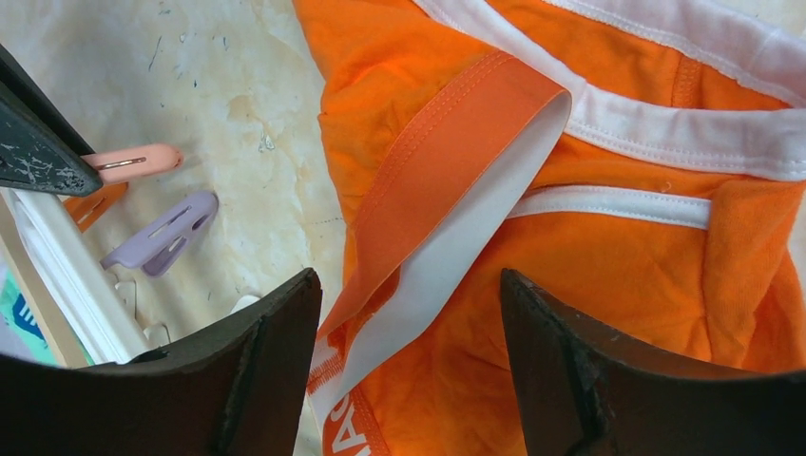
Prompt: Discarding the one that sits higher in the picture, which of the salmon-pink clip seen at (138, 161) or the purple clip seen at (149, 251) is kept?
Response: the purple clip

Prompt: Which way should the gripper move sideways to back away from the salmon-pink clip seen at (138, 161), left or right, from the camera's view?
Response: right

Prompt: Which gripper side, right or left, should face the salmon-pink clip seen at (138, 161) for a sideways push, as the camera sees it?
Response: left

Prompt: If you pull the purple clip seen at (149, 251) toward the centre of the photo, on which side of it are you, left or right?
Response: right

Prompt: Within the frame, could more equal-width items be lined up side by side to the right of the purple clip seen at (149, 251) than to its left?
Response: yes

